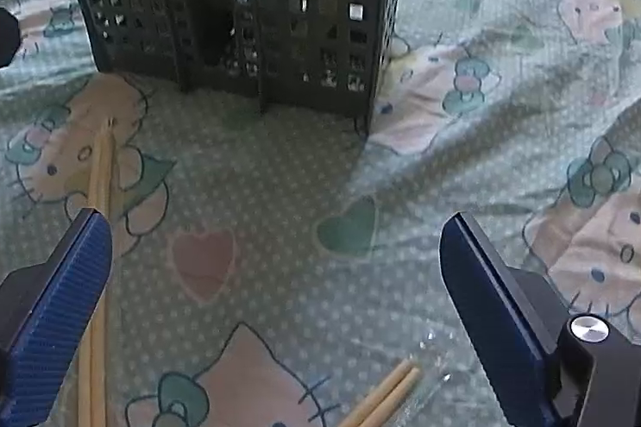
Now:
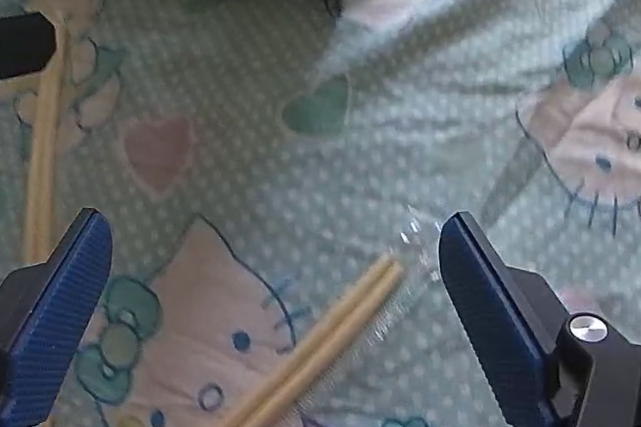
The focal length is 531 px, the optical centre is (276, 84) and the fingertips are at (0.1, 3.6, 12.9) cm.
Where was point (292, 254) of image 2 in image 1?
[325, 358]
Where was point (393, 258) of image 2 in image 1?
[412, 362]
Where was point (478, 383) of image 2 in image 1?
out of view
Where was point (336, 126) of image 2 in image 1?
[363, 245]
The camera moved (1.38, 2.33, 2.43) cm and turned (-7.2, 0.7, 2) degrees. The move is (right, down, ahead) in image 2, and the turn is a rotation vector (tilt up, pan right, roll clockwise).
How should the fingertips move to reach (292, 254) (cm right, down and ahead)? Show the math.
Same point in image 1: (325, 358)
Lens distortion: too large to triangulate
Estimated depth ≈ 16.8 cm
Right of the camera ≈ 0.5 cm
Down from the camera ≈ 5.6 cm
Offset = (right, down, depth) - fingertips = (0.5, 5.6, 16.8) - (0.1, 3.6, 12.9) = (0.4, 2.0, 3.9) cm
Between the fingers? no
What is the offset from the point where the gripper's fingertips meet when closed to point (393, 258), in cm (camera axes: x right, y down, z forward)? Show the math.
Same point in image 1: (412, 362)
Lens distortion: too large to triangulate
Estimated depth ≈ 16.2 cm
Right of the camera ≈ 3.8 cm
Down from the camera ≈ 5.6 cm
Offset = (right, down, depth) - fingertips = (3.8, 5.6, 16.2) - (0.1, 3.6, 12.9) = (3.7, 2.0, 3.3) cm
Between the fingers? no
